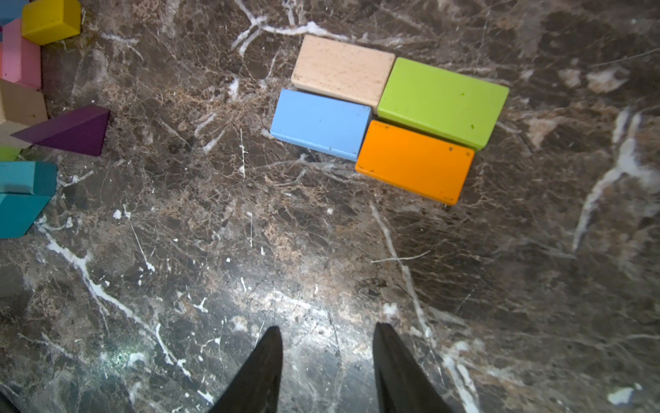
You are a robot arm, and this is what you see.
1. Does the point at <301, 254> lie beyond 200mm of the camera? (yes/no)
No
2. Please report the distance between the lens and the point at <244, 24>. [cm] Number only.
17.6
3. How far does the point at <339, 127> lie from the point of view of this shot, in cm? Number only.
13.9
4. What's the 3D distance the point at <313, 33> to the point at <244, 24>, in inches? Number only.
2.3
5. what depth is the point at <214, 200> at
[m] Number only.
0.179
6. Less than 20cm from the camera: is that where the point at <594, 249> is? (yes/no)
Yes
